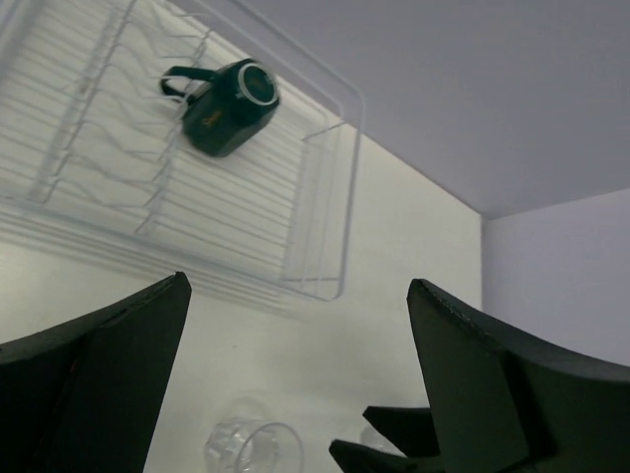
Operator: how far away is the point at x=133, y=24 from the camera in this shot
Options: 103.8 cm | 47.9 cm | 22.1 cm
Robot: 47.9 cm
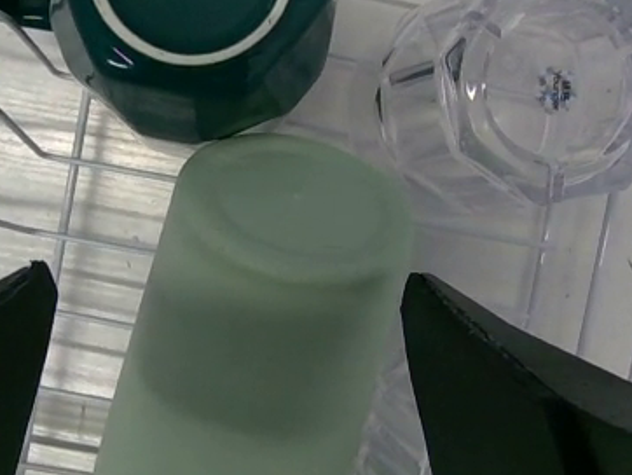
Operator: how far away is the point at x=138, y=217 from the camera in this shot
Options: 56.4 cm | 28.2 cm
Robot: 28.2 cm
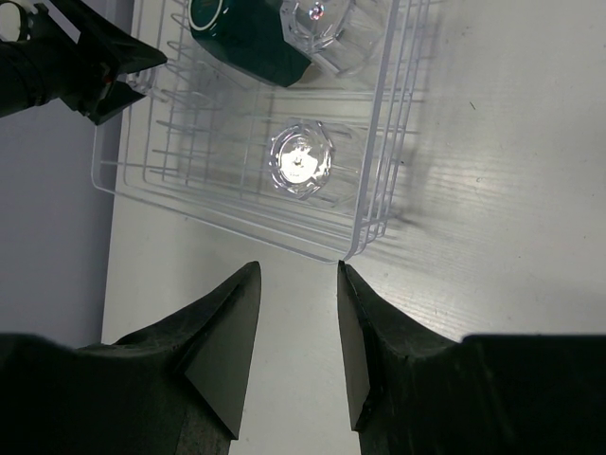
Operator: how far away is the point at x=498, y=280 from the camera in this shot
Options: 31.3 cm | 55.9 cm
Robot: 31.3 cm
